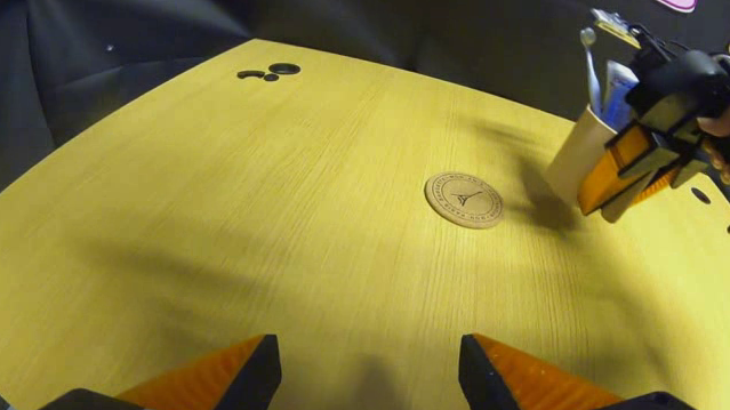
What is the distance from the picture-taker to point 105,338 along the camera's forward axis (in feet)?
0.598

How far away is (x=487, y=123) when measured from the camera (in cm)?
53.0

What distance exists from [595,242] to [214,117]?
1.567 feet

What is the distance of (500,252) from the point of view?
1.048 feet

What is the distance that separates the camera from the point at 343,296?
257 mm

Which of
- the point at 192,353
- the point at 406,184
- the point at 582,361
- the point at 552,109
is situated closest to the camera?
the point at 192,353

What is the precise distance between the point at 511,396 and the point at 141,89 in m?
0.762

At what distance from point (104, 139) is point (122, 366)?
28.8 cm

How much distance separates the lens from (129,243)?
0.246 metres

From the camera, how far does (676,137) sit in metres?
0.194

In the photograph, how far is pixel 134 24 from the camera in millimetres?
503

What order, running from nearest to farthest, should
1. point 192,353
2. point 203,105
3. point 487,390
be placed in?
point 487,390, point 192,353, point 203,105

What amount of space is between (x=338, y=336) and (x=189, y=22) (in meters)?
0.666

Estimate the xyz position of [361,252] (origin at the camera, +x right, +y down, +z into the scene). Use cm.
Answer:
(-0.3, 4.4, 29.3)

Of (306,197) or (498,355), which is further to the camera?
(306,197)

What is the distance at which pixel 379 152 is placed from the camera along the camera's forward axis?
1.352 ft

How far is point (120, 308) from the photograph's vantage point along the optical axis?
0.203m

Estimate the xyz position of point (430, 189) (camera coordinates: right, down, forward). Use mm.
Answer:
(68, -19, 376)

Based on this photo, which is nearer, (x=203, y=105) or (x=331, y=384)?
(x=331, y=384)

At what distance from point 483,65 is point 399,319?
1.726 feet

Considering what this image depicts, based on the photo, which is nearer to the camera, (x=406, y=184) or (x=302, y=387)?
(x=302, y=387)

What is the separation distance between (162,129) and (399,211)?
0.287 metres

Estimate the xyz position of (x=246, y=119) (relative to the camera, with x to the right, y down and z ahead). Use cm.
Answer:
(-14.5, -11.6, 41.6)
